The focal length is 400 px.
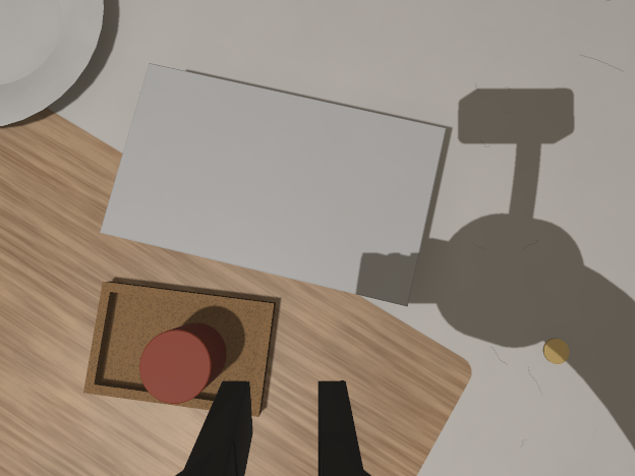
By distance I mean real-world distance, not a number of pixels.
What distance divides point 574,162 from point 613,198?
0.127 feet

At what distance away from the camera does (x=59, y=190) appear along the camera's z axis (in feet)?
1.02

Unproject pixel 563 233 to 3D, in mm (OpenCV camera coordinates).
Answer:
(183, -3, 298)

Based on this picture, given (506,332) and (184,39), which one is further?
(184,39)

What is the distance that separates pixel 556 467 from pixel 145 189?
13.53 inches

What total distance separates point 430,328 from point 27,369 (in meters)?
0.30

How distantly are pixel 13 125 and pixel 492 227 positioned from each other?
0.38 meters

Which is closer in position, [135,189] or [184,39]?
[135,189]

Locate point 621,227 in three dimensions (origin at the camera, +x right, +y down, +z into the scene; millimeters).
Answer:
(225, -8, 297)

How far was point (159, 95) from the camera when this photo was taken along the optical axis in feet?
0.90

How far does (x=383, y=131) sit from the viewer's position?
26.8cm

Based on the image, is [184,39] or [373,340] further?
[184,39]

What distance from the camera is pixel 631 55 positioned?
0.31 meters

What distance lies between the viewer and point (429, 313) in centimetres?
29.5

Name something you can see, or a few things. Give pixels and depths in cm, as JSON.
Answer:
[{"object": "box", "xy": [276, 183], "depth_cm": 26.7}, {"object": "plate", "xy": [41, 48], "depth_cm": 31.9}, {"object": "cylinder", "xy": [182, 362], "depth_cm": 25.4}, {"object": "tray", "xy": [162, 311], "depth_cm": 29.7}, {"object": "coin", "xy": [556, 351], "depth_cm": 28.8}]

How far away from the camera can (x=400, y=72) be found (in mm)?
313

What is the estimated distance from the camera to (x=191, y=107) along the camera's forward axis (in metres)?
0.27

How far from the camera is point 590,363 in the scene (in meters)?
0.29
